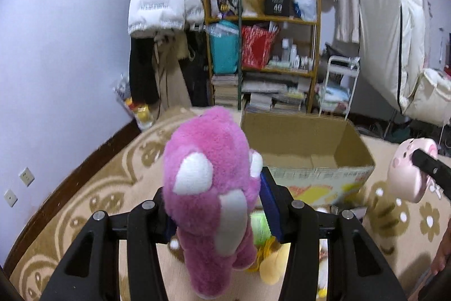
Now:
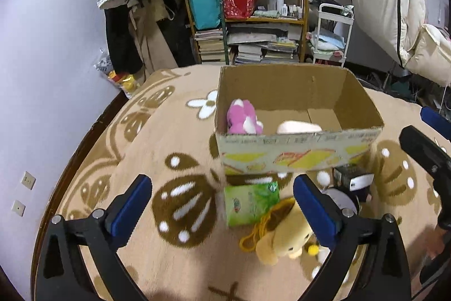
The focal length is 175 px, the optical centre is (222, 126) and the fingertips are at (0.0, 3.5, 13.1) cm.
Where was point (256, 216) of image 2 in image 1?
[262, 240]
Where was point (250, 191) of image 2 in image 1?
[258, 218]
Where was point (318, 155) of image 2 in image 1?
[317, 191]
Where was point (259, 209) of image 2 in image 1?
[265, 233]
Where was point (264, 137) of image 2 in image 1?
[275, 169]
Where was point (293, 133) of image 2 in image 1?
[298, 169]
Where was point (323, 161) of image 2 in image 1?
[322, 197]
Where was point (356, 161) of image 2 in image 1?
[351, 198]
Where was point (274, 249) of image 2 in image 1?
[276, 267]
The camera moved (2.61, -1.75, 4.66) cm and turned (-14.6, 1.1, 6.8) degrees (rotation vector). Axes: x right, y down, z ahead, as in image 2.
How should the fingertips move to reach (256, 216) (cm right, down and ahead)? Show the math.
Same point in image 1: (262, 240)
Lens distortion: too large to triangulate
Depth ≈ 19.9 cm
Right of the camera ≈ 4.3 cm
Down from the camera ≈ 11.5 cm
Offset = (right, down, depth) - fingertips = (4.3, 11.5, 19.9) - (0.0, 3.5, 13.1) = (4.3, 8.0, 6.8) cm
Is that point where the fingertips would close? no
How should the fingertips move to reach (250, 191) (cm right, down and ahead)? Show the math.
Same point in image 1: (258, 218)
Lens distortion: too large to triangulate
Depth ≈ 21.7 cm
Right of the camera ≈ 3.6 cm
Down from the camera ≈ 8.5 cm
Offset = (right, down, depth) - fingertips = (3.6, 8.5, 21.7) - (0.0, 3.5, 13.1) = (3.6, 5.0, 8.6) cm
Is that point where the fingertips would close? no
